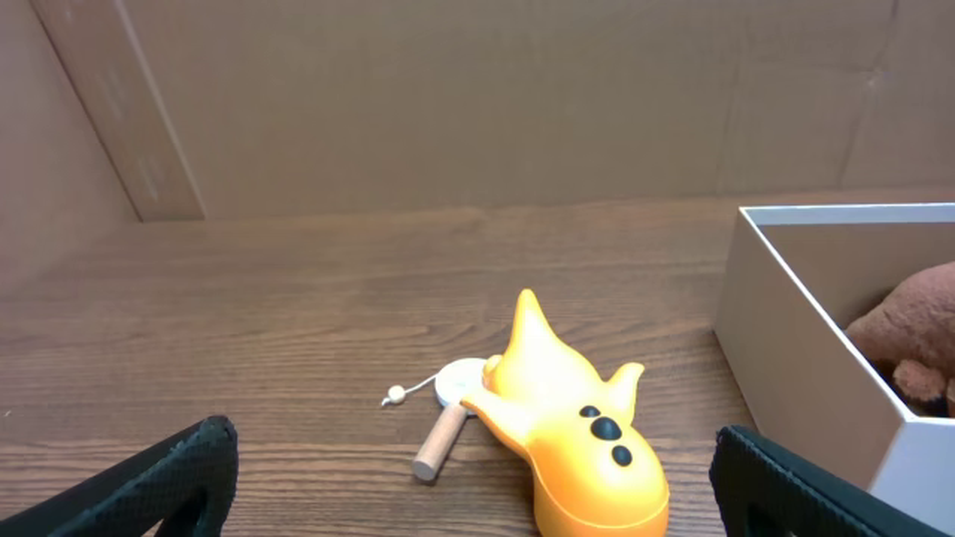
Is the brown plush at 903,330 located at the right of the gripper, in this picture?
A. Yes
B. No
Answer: A. Yes
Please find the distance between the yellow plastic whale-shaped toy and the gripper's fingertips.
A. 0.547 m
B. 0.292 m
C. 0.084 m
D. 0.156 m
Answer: D. 0.156 m
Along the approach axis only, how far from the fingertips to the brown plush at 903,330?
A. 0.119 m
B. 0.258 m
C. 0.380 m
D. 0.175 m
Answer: D. 0.175 m
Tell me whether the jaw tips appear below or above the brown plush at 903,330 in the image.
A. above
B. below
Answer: B. below
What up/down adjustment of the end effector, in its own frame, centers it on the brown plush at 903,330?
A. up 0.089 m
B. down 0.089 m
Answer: B. down 0.089 m
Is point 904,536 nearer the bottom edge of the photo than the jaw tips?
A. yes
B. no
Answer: A. yes
